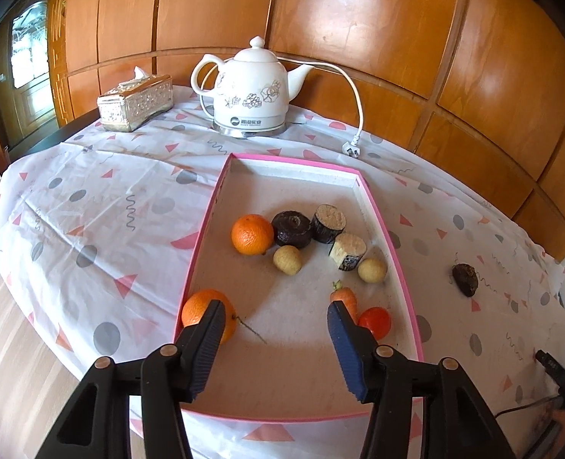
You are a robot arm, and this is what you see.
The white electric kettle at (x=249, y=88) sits 13.6 in from the camera.
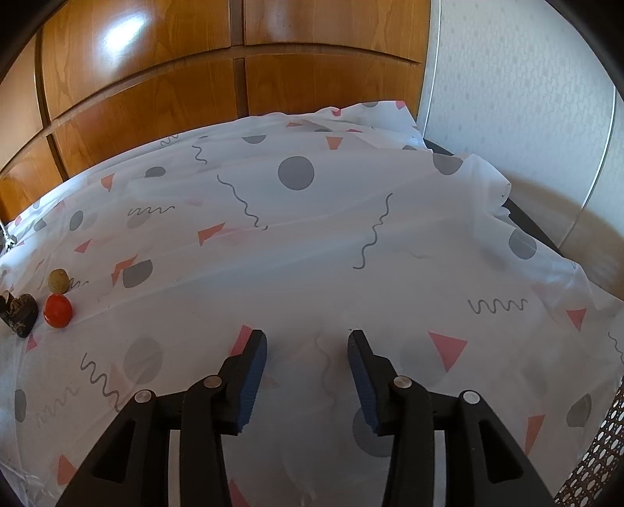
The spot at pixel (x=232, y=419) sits 2.4 in from the camera.
